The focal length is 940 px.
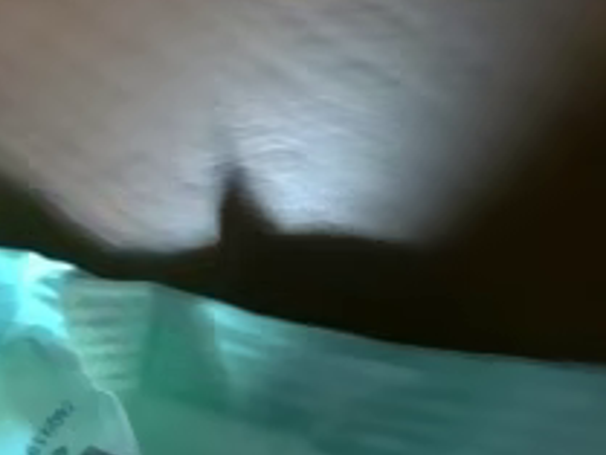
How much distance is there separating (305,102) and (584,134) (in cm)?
2.3

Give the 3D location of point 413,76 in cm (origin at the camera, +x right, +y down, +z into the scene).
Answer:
(0.9, -1.2, 7.9)

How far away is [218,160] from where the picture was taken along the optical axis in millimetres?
87

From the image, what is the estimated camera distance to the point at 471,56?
77 mm

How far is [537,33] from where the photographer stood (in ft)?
0.246

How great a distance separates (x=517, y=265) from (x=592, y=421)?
0.56 inches

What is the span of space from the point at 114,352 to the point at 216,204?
0.057ft

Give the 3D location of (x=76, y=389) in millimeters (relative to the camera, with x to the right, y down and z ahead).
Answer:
(-22, 16, 89)

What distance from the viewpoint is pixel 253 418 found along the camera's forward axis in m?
0.085

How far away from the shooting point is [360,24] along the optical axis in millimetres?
79

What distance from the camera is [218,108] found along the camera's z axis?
0.086 m

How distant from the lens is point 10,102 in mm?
93

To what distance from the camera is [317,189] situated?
0.085m

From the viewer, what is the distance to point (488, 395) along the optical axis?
0.081 m

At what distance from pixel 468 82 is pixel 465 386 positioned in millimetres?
25

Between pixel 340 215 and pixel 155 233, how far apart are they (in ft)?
0.063

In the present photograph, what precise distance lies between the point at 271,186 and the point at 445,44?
20 mm

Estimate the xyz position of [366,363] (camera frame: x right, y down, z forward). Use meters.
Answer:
(0.006, 0.012, 0.084)
